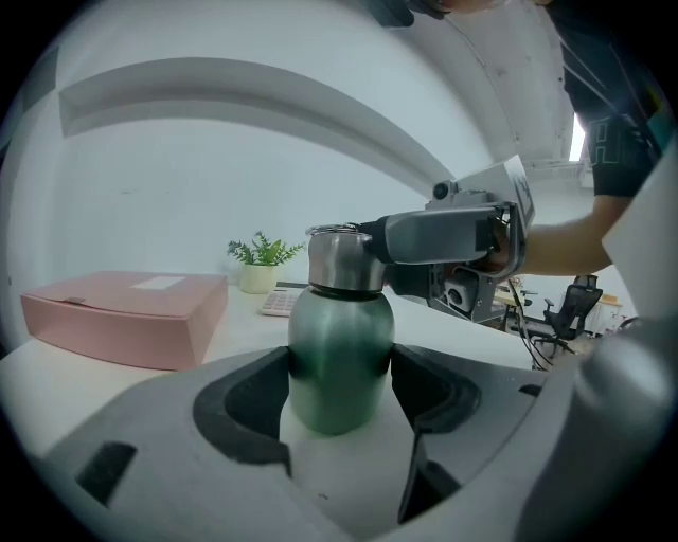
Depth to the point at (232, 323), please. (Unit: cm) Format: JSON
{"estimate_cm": 22.6}

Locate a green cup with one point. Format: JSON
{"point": [340, 349]}

